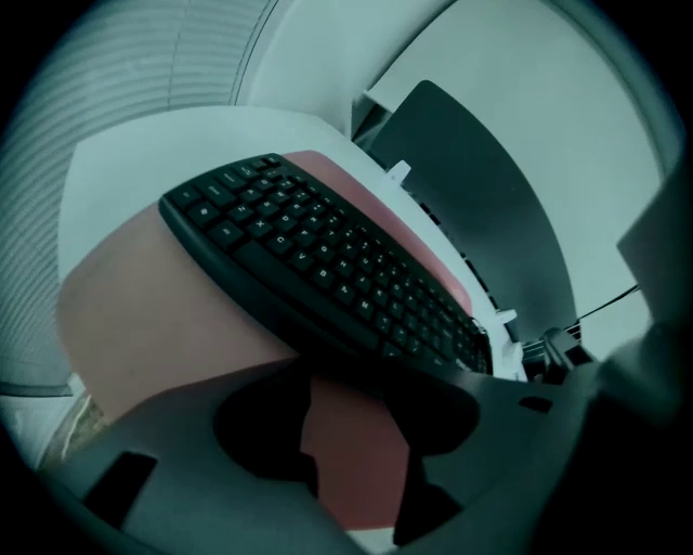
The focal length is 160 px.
1. Range to point (317, 279)?
102 mm
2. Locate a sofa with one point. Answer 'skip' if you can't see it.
skip
3. Locate the keyboard and estimate the distance from the camera (millimetres). Answer 'skip' if you can't see it.
(325, 270), 106 mm
